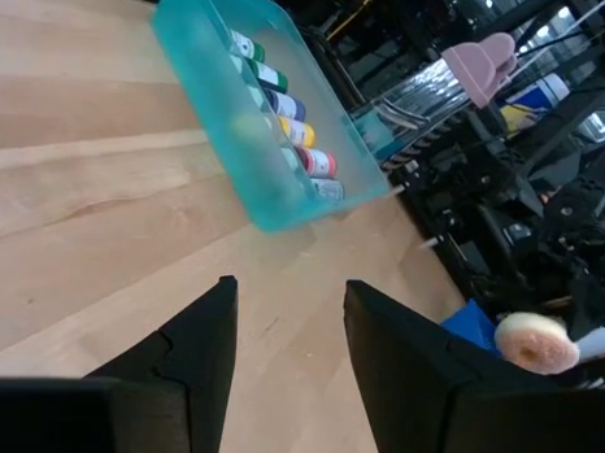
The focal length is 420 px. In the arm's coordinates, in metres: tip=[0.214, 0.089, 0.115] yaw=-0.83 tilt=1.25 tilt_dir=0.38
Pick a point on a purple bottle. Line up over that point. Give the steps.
Purple bottle: pixel (286, 104)
Spot straight below the gripper: (49, 417)
Offset right in the picture ≈ 0.127 m
Offset up in the picture ≈ 0.339 m
Picture right, in the arm's axes = (cos(yaw), sin(yaw)) = (cos(-0.83), sin(-0.83)) = (0.675, -0.738)
Picture up, in the arm's axes = (-sin(yaw), cos(yaw)) = (0.738, 0.675)
Move = offset right × picture right + offset up × picture up = 0.127 × (0.675, -0.738) + 0.339 × (0.738, 0.675) = (0.336, 0.135) m
New position = tip + move = (0.214, 0.089) + (0.336, 0.135) = (0.550, 0.224) m
Length of the move = √(0.336² + 0.135²) = 0.362 m
Lined up to begin with (within 0.02 m)? 0.362 ≥ 0.02, so no
